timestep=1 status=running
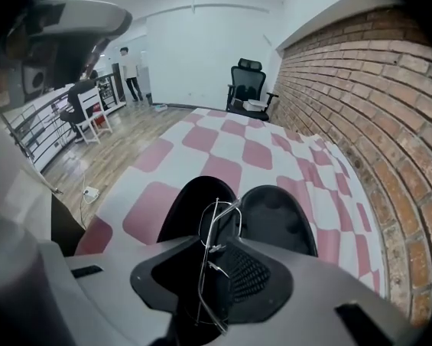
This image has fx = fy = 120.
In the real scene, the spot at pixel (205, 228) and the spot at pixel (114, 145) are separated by 1.99m, point to point.
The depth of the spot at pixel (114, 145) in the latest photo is 1.37m.
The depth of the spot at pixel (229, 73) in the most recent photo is 1.77m.
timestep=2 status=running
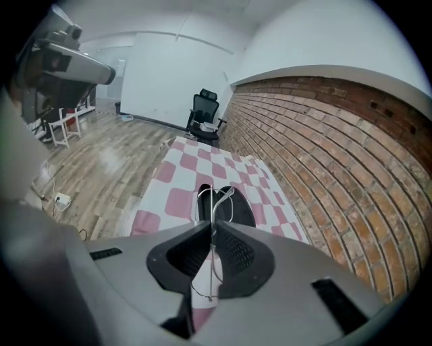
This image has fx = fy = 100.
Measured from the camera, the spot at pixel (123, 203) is 0.76m away.
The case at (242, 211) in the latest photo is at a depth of 0.26m.
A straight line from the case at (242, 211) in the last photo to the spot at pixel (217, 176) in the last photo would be 0.17m long.
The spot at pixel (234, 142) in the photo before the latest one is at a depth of 0.26m.
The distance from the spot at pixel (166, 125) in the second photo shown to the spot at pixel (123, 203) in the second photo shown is 2.17m.
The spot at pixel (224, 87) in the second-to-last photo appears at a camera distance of 1.97m.
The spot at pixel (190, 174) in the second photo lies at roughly 0.34m from the camera.
